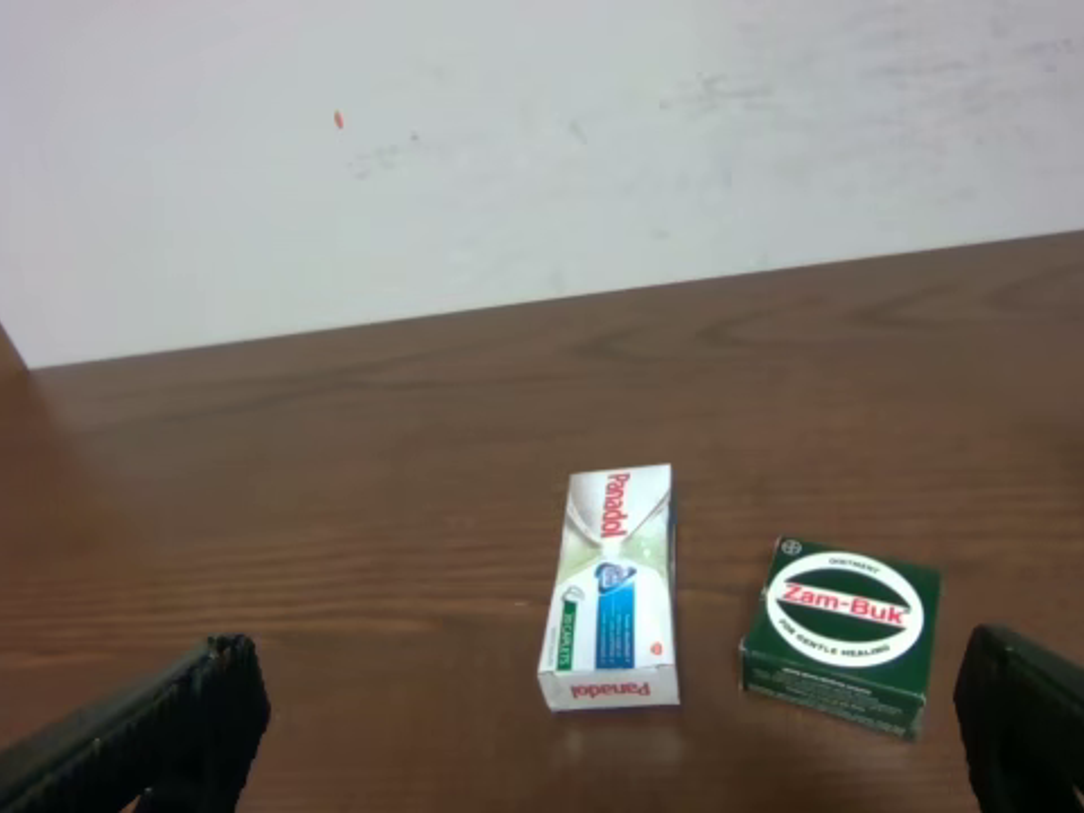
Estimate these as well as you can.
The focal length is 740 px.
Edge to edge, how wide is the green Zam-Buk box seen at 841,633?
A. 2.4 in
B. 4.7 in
A
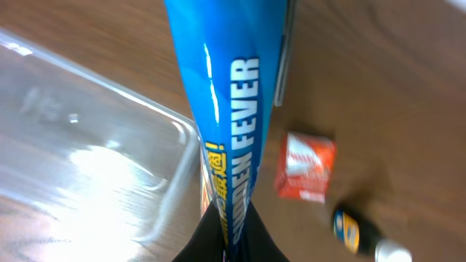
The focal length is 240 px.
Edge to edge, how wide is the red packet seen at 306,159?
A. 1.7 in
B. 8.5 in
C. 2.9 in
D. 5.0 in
C
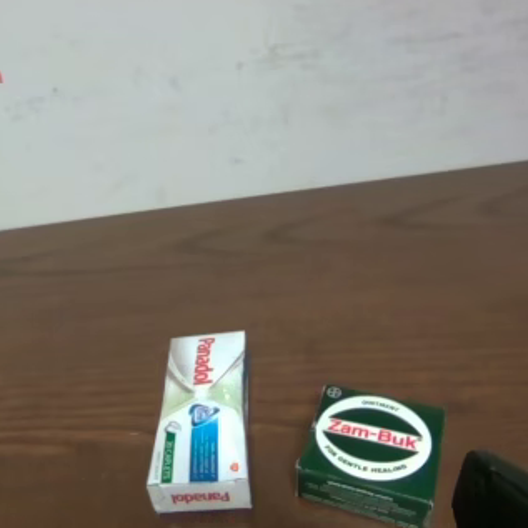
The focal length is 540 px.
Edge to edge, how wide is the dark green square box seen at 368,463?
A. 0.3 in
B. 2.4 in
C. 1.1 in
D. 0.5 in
B
